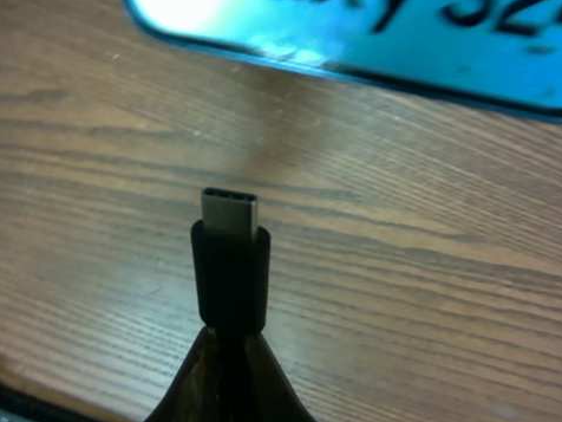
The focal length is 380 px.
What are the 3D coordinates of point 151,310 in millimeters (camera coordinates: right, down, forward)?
(-83, 64, 238)

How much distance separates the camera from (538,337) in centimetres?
24.3

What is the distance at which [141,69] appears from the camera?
0.213m

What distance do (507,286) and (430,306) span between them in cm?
4.5

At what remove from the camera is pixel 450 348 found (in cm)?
24.3

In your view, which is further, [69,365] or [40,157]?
[69,365]

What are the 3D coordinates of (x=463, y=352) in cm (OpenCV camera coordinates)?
(11.0, 8.6, 24.4)

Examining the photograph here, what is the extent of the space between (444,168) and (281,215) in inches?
3.74

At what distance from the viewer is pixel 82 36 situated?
21.0 centimetres

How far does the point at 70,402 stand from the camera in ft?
0.817

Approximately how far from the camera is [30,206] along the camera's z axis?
0.742 ft

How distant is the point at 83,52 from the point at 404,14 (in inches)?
8.51

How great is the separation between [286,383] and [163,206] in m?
0.178

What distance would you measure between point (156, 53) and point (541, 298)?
264 millimetres

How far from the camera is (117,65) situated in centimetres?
21.3

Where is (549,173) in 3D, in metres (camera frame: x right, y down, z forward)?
(0.147, -0.021, 0.226)

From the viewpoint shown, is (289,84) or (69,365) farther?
(69,365)

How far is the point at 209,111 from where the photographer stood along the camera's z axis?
21.8 cm

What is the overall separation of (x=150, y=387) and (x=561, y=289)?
0.258 m

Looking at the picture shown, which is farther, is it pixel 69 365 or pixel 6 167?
pixel 69 365

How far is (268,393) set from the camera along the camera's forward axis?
64 millimetres
